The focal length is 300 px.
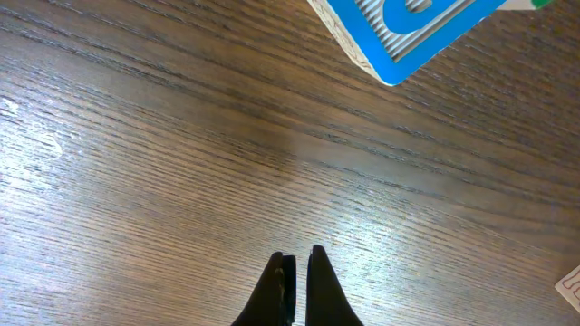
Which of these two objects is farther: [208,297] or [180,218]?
[208,297]

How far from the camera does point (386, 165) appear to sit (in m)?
0.11

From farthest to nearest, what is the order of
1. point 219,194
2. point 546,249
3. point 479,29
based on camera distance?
point 546,249, point 219,194, point 479,29

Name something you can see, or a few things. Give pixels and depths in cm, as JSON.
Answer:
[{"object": "blue-faced cube", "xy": [408, 28], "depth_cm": 5.8}]

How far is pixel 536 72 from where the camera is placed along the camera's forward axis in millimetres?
93

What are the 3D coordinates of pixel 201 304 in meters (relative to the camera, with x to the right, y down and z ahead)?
(-0.042, 0.067, 0.138)

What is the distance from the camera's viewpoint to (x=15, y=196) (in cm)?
10.6

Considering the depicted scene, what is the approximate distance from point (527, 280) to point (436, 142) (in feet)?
0.32

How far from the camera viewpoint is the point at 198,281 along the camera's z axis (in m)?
0.13

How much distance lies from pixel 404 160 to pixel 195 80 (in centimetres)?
7.6

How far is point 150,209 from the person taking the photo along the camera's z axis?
0.365ft

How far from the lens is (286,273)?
0.09m

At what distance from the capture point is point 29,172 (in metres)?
0.10

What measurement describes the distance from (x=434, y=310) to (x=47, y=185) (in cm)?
17.9

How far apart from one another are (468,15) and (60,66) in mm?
107

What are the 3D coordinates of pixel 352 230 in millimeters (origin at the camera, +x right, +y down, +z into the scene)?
(26, 27, 121)

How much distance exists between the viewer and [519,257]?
0.436ft
